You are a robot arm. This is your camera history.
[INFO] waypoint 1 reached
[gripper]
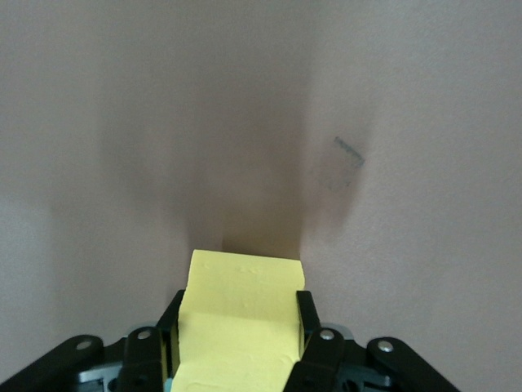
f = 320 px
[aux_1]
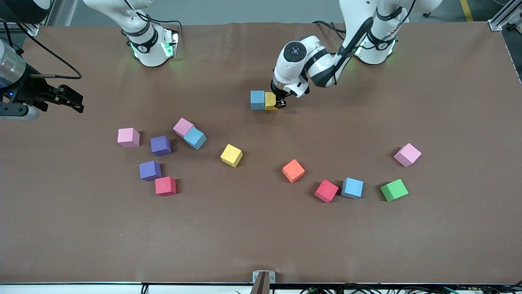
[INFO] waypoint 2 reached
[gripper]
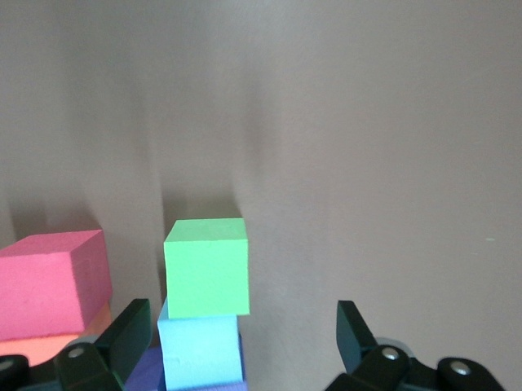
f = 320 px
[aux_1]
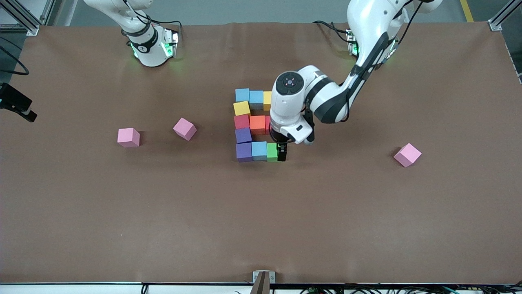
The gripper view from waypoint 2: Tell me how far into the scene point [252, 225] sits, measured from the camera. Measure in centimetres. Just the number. 28.6
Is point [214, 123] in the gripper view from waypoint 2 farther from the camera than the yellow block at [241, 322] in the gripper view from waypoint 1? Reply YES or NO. YES
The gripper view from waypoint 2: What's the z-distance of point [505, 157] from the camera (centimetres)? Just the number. 30.5
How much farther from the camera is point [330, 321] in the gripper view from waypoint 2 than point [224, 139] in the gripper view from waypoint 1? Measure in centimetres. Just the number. 14.3
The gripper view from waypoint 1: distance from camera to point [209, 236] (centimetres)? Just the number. 18.7
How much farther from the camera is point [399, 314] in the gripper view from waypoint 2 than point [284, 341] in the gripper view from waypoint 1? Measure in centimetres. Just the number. 18.6
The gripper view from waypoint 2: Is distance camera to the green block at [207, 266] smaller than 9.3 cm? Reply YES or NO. NO
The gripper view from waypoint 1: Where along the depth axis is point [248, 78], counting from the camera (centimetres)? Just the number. 16.1
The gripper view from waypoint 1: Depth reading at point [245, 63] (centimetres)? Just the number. 15.9
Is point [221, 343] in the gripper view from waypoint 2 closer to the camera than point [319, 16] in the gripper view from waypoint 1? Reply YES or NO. NO
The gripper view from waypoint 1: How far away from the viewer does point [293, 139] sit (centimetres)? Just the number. 16.6
